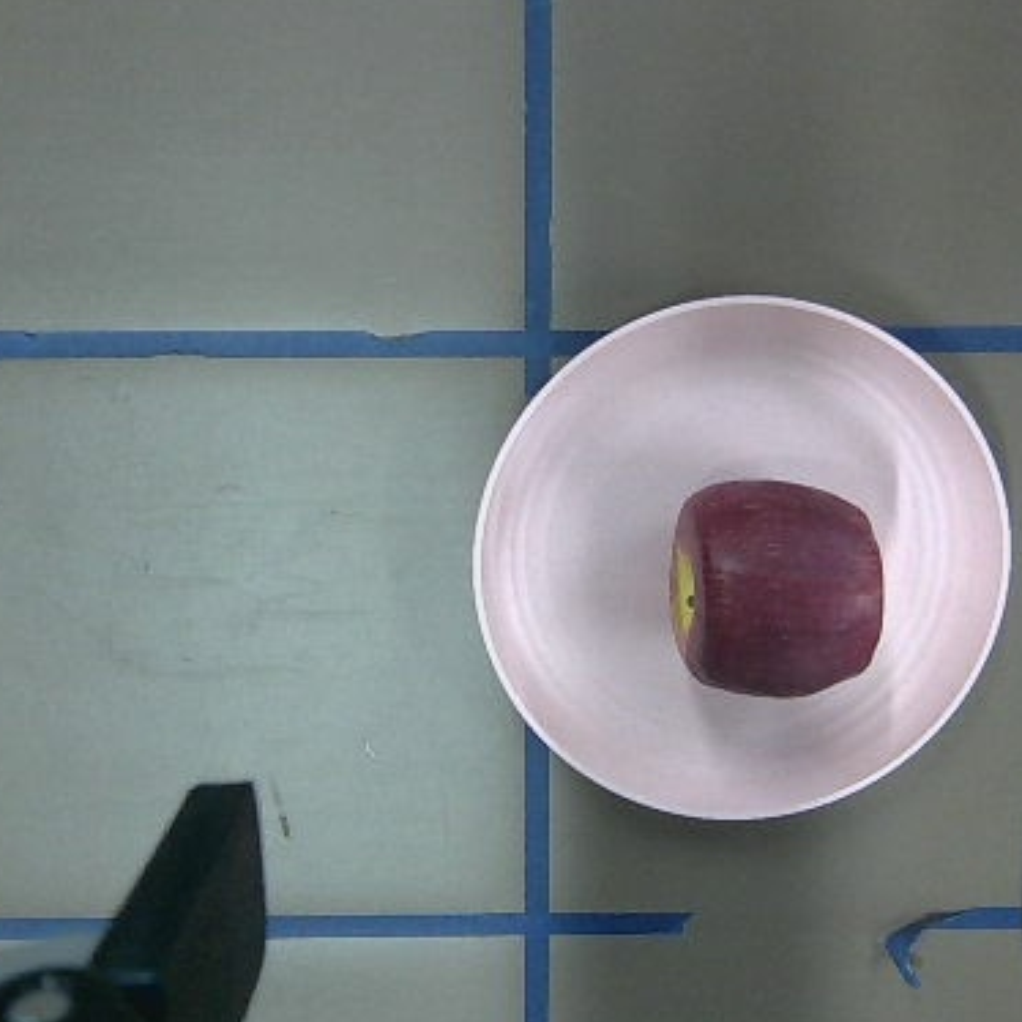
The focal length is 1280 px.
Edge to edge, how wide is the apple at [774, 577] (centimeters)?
7.3cm
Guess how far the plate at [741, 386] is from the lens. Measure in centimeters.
47.8cm
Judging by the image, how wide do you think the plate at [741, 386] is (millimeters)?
197mm
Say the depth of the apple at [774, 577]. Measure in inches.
16.3in
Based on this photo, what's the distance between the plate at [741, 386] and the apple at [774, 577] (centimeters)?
9.3cm
